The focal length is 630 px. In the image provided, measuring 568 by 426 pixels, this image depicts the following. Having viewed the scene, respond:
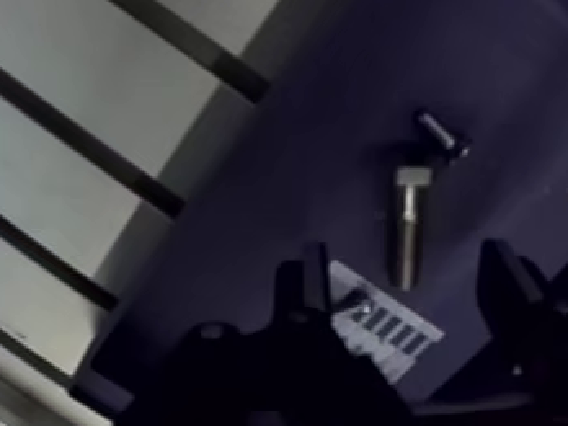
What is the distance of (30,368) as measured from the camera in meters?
0.25

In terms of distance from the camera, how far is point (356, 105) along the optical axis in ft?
0.60

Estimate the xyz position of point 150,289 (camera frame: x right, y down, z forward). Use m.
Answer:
(-0.044, 0.025, 0.203)

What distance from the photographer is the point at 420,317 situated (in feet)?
0.70

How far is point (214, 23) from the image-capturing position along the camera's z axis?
183 millimetres

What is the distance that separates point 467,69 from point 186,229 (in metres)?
0.10

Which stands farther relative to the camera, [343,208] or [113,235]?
[113,235]

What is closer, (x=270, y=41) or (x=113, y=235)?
(x=270, y=41)

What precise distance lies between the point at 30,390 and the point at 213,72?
167 millimetres

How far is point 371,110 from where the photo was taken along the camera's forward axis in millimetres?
183

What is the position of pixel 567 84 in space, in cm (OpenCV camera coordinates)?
(8.7, -3.9, 17.6)

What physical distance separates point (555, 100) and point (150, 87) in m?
0.13

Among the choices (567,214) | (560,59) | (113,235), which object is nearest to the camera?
(560,59)

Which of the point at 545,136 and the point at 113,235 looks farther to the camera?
the point at 113,235

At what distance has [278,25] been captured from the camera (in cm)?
18.2

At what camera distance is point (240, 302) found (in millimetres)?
203

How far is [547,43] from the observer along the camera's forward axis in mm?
171

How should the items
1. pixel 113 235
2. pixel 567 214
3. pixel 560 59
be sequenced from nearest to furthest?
pixel 560 59, pixel 567 214, pixel 113 235

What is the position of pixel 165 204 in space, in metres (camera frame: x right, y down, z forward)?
(-0.041, -0.003, 0.213)

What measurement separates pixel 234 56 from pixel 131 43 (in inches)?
1.29

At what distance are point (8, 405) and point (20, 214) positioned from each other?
9.5cm

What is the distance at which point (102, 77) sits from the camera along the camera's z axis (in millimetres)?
193

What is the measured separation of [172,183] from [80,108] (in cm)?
4.0
